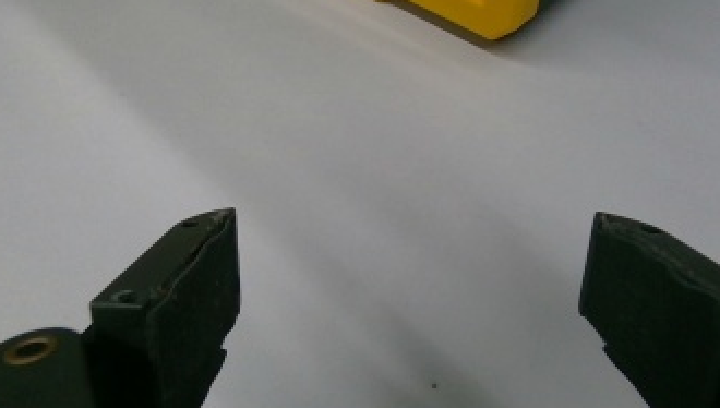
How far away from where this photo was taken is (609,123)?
7.46 inches

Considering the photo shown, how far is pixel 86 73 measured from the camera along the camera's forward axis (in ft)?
0.807

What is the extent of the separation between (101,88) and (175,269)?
0.668 ft

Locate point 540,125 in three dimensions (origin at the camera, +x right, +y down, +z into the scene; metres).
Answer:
(0.074, -0.032, 0.193)

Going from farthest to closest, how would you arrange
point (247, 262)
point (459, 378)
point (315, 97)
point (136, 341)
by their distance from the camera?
point (315, 97), point (247, 262), point (459, 378), point (136, 341)

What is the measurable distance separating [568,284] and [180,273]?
0.126 meters

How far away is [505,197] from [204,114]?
0.451 ft

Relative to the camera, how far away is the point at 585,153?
0.183 meters

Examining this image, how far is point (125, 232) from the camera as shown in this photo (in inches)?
7.29

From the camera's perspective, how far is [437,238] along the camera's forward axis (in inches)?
6.63

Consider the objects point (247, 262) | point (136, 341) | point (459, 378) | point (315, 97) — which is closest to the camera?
point (136, 341)

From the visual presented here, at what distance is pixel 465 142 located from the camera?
19.1 cm

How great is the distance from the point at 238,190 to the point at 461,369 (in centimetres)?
10.7

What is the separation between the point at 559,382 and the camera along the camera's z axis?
138 millimetres

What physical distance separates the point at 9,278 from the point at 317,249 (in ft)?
0.386

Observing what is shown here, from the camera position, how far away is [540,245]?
6.41 inches

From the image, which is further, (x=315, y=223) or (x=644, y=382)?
(x=315, y=223)

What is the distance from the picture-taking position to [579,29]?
0.222 metres

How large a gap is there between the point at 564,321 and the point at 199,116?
0.563ft

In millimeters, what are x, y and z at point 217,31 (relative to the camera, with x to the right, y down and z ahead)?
(-76, -92, 252)

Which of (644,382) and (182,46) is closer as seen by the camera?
(644,382)

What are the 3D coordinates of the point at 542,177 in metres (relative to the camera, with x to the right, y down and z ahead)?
(0.069, -0.010, 0.178)

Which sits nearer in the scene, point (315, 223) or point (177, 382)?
point (177, 382)
